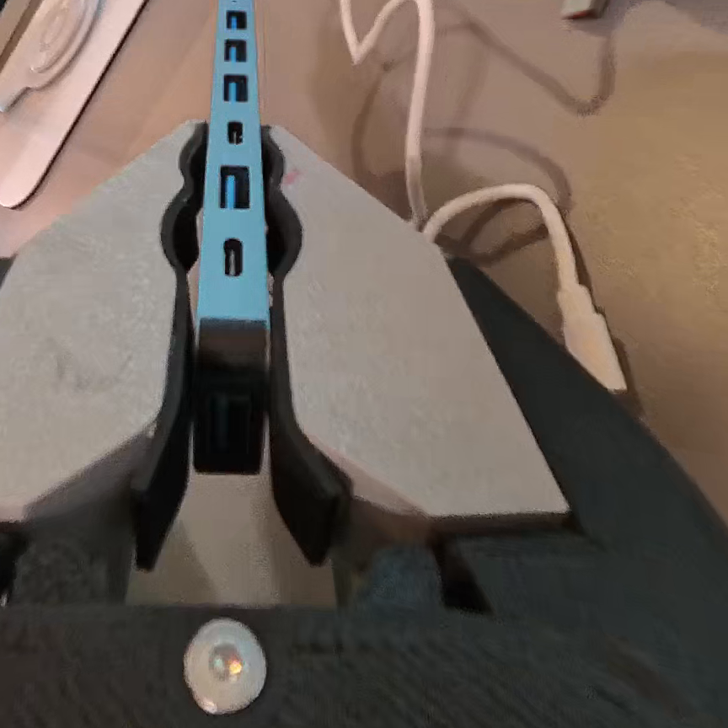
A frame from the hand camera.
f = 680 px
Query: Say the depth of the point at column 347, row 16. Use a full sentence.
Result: The estimated depth of the point at column 347, row 16 from the camera is 23.8 centimeters.
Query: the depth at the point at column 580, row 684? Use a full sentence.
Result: The scene depth at the point at column 580, row 684 is 6.0 centimeters.
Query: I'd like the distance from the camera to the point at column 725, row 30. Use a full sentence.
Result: Looking through the camera, the point at column 725, row 30 is about 16.6 centimeters away.
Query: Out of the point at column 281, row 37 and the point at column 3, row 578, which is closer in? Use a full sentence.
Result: Looking at the point at column 281, row 37 and the point at column 3, row 578, the camera sits closer to the point at column 3, row 578.
